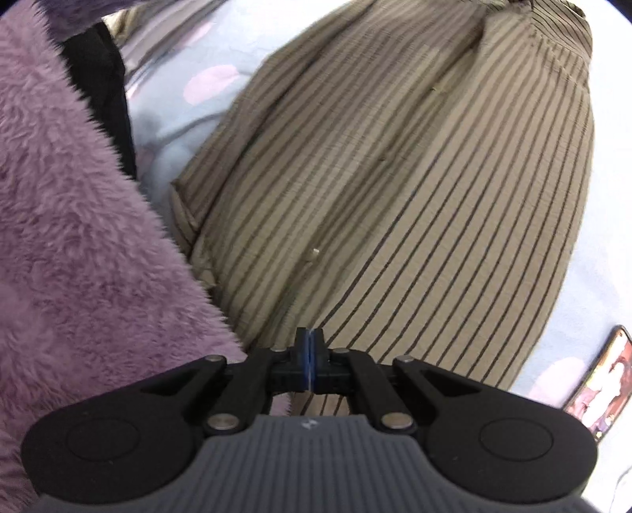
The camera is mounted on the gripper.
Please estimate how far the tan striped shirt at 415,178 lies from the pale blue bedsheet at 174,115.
The pale blue bedsheet at 174,115 lies at a distance from the tan striped shirt at 415,178 of about 10.7 inches.
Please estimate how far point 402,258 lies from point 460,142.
Point 460,142 lies at a distance from point 402,258 of about 4.7 inches.
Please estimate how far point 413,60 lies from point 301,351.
Point 301,351 lies at a distance from point 413,60 of about 11.7 inches.
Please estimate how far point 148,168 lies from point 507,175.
Point 507,175 lies at a distance from point 148,168 of about 14.2 inches.
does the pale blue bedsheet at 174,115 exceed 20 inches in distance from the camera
no
